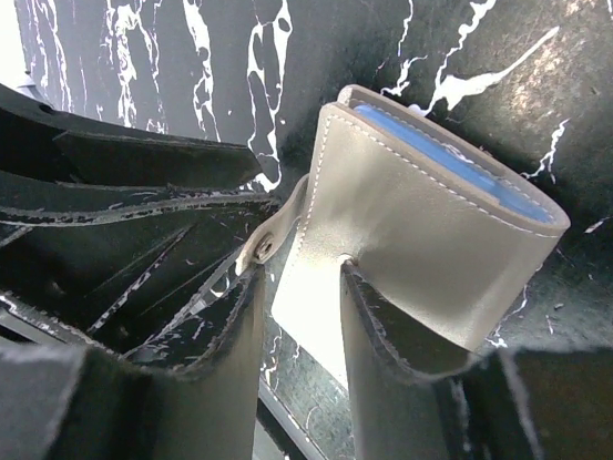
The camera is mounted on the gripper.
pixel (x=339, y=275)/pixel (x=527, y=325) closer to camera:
pixel (x=527, y=325)
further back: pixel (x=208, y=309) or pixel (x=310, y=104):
pixel (x=310, y=104)
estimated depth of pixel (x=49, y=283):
129 mm
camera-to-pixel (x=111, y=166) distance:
165 mm
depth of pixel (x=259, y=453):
311 mm
